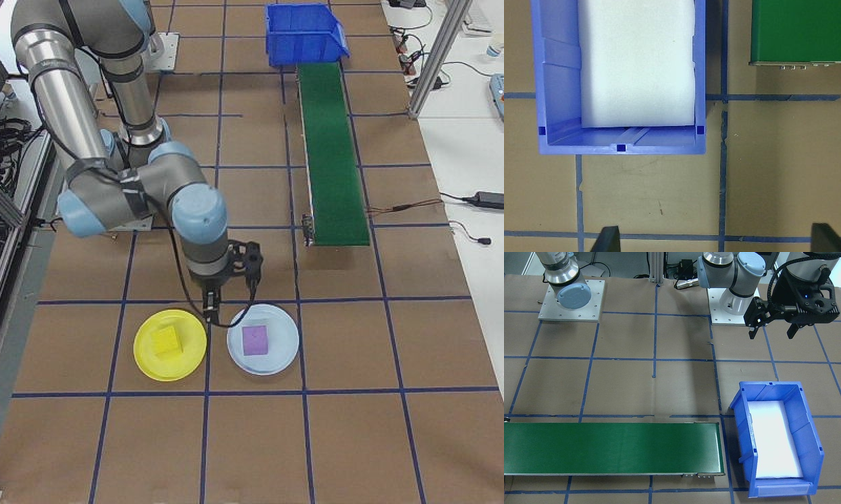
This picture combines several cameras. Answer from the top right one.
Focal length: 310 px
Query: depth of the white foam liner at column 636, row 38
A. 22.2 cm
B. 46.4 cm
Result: B
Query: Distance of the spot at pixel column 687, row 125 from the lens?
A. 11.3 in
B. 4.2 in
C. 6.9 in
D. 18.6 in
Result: D
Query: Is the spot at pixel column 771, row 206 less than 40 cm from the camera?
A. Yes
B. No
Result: B
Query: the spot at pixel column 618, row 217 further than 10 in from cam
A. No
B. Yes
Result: B
